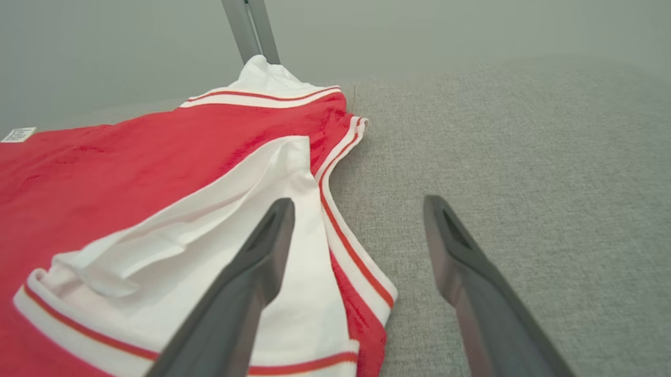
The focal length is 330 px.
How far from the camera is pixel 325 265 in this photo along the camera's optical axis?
15.5 cm

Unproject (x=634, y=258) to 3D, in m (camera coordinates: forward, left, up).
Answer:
(0.145, -0.140, -0.033)

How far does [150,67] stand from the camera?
0.664 meters

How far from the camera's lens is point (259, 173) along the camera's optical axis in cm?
17.1

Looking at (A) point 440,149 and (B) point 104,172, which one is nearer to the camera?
(A) point 440,149

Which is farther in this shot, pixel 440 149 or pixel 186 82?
pixel 186 82

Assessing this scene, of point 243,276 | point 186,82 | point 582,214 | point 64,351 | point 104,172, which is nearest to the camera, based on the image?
point 243,276

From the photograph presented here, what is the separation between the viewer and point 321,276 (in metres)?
0.151

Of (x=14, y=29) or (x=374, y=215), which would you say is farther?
(x=14, y=29)

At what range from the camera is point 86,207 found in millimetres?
225

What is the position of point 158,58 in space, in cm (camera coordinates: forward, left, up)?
(65.2, 35.5, 26.1)

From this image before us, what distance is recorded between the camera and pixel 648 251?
146 mm

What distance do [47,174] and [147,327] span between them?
0.210 metres

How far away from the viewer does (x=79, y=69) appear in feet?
2.210

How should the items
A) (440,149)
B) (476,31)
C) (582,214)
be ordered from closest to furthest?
(582,214), (440,149), (476,31)

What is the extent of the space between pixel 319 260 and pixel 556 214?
12.8cm

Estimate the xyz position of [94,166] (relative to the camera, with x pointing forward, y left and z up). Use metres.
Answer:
(0.260, 0.191, 0.018)

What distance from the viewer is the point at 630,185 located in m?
0.179

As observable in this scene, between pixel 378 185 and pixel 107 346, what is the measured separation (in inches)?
6.12

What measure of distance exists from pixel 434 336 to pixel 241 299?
0.096 meters

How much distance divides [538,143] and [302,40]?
1.725ft

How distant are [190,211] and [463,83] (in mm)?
269

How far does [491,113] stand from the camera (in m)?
0.255
